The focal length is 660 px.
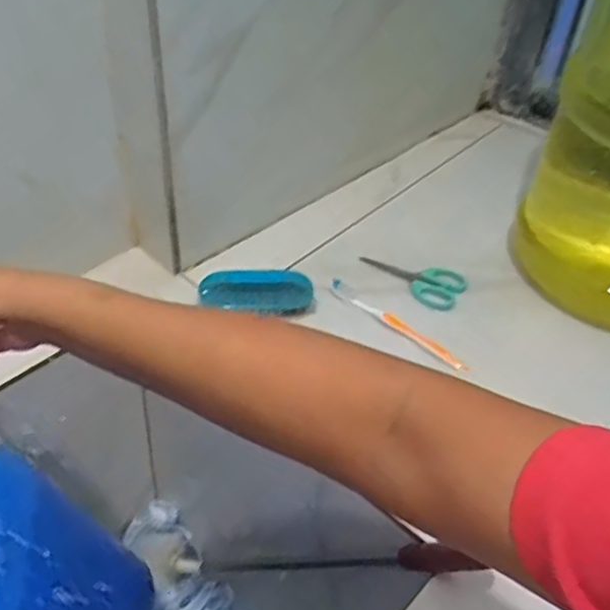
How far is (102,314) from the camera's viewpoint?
350 mm

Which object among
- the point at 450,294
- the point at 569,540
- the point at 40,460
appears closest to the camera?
the point at 569,540

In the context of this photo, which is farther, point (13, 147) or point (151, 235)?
point (151, 235)

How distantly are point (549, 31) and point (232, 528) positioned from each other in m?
0.800

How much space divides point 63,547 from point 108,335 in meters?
0.229

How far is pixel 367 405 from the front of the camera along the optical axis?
0.319 m

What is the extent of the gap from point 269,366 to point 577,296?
51.9 centimetres

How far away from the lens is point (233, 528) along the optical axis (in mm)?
903

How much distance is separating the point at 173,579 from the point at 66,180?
1.717ft

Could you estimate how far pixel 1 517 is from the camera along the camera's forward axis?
0.421 m

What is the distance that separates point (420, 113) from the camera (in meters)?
1.027

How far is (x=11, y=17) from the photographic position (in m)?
0.553

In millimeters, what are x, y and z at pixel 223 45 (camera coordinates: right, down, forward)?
(-141, -450, 1127)

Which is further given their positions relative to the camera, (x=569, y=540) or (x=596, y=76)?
(x=596, y=76)

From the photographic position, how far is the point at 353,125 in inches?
40.87

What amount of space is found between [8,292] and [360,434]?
0.206 meters

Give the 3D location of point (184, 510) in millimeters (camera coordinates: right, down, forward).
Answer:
(-164, 277, 892)

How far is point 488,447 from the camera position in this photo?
30.1 centimetres

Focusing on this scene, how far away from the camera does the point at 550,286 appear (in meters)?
0.747

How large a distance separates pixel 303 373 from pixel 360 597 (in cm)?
57.0

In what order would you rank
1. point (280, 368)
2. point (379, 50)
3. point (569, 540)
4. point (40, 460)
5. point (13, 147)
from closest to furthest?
point (569, 540) → point (280, 368) → point (13, 147) → point (40, 460) → point (379, 50)

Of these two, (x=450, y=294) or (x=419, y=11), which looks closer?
(x=450, y=294)

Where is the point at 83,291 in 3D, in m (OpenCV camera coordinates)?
(-0.122, -0.007, 0.357)
